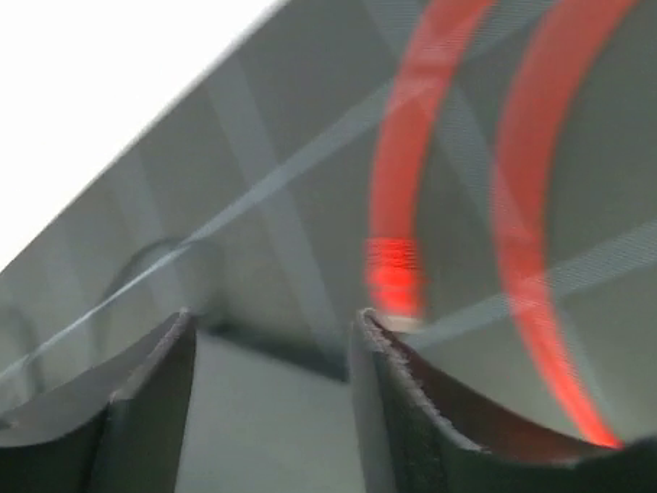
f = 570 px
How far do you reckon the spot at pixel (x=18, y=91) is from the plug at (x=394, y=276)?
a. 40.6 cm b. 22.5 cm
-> b.
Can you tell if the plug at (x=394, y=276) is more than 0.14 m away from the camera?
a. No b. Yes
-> b.
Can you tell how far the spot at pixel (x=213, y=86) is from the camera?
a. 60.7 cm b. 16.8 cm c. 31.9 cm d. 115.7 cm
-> c.
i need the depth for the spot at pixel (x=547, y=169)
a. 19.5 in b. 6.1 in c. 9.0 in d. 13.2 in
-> c.
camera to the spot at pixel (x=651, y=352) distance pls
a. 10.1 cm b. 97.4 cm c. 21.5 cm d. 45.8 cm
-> c.
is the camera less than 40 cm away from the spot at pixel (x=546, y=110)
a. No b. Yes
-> b.
